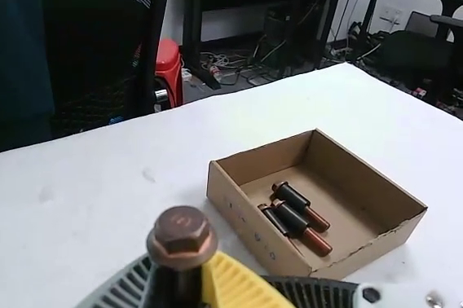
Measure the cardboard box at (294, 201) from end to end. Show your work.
Actual size: about 17.2 cm
Endpoints: (231, 156), (375, 258)
Size in pixels = sqrt((375 - 231)^2 + (258 - 156)^2) = 176 px
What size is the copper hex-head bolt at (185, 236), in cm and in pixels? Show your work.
Actual size: about 1.9 cm
Endpoints: (149, 254), (210, 224)
Size in pixels = sqrt((210 - 149)^2 + (254 - 224)^2) = 68 px
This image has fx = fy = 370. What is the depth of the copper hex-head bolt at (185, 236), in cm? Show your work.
Depth = focal length * actual size / size in pixels = 370 * 1.9 / 68 = 10.3 cm
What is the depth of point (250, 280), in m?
0.10
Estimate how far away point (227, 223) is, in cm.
37.6
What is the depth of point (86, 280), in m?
0.32
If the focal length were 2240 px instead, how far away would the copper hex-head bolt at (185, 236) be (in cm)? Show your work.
Depth = focal length * actual size / size in pixels = 2240 * 1.9 / 68 = 62.6 cm
